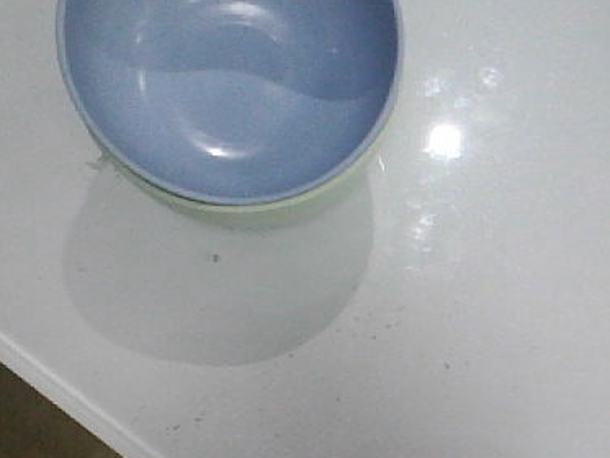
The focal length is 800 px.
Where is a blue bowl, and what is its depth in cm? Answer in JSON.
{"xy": [231, 76], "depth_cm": 39.1}
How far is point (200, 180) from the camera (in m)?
0.367
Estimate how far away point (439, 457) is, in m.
0.348
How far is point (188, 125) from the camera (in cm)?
39.1
